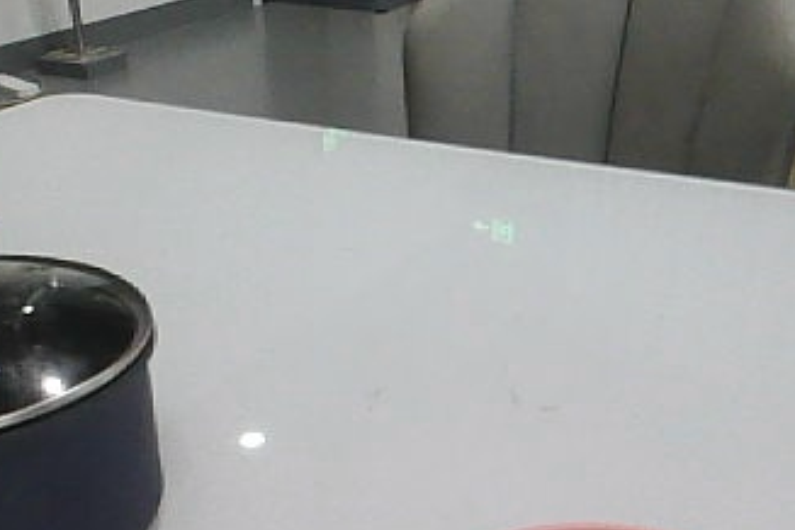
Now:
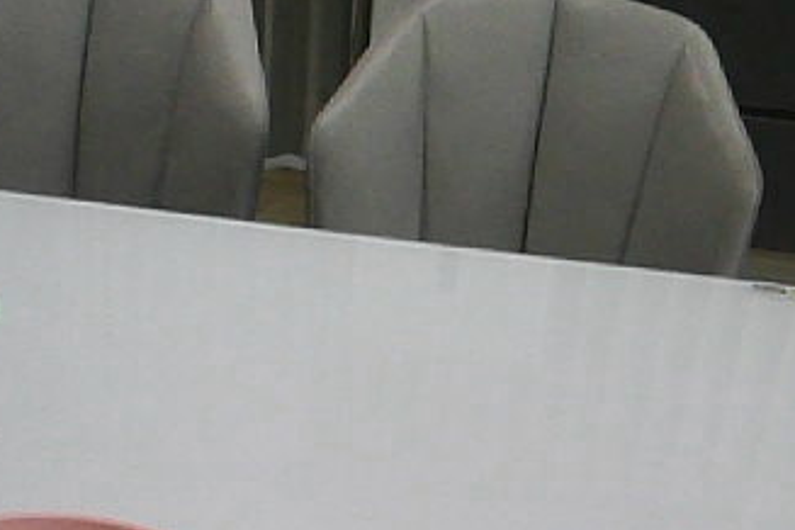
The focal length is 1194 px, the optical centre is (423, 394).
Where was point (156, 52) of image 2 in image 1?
[701, 2]
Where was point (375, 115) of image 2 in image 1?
out of view
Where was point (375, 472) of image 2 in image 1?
out of view
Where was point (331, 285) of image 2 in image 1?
out of view
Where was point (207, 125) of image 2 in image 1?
[748, 76]
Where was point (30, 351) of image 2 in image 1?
[586, 332]
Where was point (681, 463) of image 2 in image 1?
out of view
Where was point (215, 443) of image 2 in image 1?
[765, 443]
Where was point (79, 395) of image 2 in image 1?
[632, 381]
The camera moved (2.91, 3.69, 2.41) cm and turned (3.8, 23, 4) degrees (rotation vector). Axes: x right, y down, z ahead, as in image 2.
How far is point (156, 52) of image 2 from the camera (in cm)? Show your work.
Match in image 1: (701, 2)
Lens distortion: small
With the camera's turn undone = (701, 2) rotated by (-3.8, -23, -4) degrees = (190, 90)
Shift in y = 90 − 52 = 38 px
Pixels from centre = 90 − 394 = -304 px
Depth = (focal length × move down − pixels from centre × move ahead) / shift = (1194 × 3.69 − (-304) × 2.41) / 38 = (4405.86 − (-732.64)) / 38 = 5138.5 / 38 = 135.2 cm
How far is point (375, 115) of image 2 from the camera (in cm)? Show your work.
Match in image 1: out of view, so can't triangulate
Depth by eye ≈ 127.8 cm
